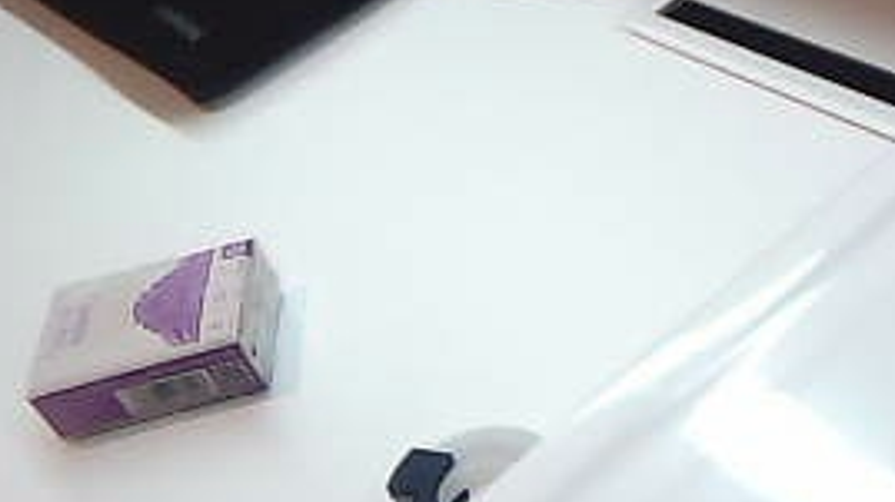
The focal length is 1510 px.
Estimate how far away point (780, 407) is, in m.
0.220
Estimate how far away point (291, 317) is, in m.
0.533
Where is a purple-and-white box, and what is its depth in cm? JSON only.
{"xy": [171, 337], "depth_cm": 49.6}
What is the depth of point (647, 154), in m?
0.544
